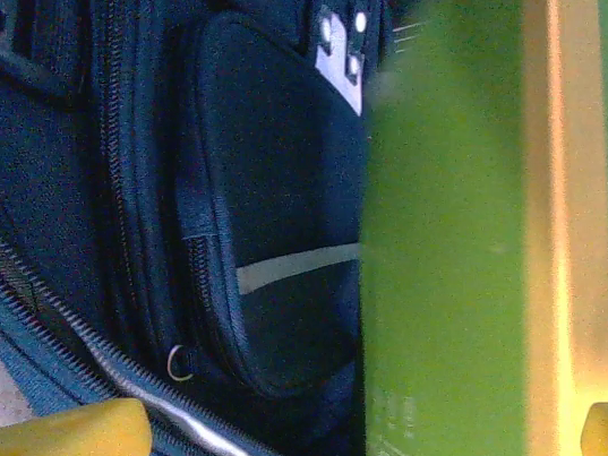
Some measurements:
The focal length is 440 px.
### left or right for the zipper @ (127, 378)
The answer is left.

### How far forward of the tool tip is the zipper @ (127, 378), along the tool axis?
Around 2.7cm to go.

